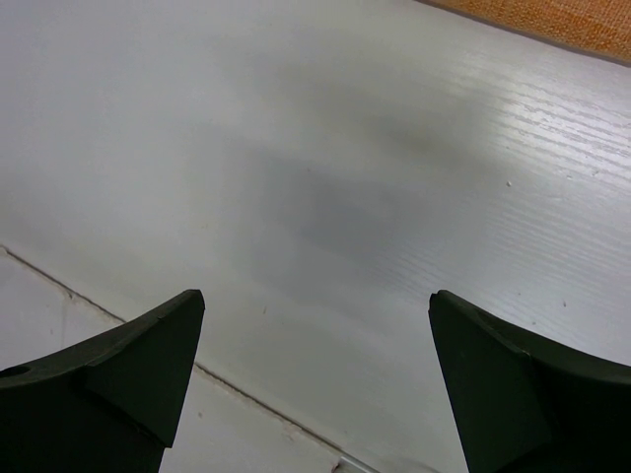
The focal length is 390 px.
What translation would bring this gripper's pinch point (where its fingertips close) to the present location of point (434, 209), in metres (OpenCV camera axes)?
(0.069, -0.041, 0.082)

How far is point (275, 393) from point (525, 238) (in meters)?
0.22

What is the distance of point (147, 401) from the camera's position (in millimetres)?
99

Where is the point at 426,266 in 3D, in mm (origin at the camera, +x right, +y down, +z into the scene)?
(64, 16, 241)

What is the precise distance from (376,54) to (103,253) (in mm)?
272

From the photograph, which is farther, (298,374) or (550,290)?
(298,374)

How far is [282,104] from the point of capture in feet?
0.80

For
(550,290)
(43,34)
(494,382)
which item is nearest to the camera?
(494,382)

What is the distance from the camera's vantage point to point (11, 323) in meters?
0.39

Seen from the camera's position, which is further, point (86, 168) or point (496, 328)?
point (86, 168)

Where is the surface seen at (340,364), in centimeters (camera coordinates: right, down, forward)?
(1.3, 8.9, 28.2)

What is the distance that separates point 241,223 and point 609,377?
240mm

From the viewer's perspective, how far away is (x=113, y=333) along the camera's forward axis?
9.9 cm

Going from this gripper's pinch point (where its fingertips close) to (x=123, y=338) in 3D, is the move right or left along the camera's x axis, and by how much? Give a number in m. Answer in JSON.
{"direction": "left", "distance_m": 0.046}

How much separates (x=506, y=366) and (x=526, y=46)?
0.17 meters

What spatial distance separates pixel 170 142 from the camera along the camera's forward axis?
0.28 meters

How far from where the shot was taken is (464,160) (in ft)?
0.71

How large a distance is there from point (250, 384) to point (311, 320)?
86 mm

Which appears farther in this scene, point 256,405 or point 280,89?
point 256,405

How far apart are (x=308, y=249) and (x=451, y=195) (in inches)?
3.90

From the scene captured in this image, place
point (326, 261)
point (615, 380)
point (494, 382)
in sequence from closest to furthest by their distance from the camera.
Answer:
point (615, 380) < point (494, 382) < point (326, 261)

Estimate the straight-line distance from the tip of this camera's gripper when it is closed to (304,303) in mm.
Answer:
131

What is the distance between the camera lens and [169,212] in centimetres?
29.5

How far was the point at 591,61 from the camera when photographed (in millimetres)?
186

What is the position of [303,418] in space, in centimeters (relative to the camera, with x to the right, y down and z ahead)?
(-1.6, 14.1, 30.8)

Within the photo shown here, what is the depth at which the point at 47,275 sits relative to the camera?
362 millimetres

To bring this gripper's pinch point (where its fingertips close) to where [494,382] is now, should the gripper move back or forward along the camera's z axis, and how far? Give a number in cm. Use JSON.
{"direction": "back", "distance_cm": 5.2}
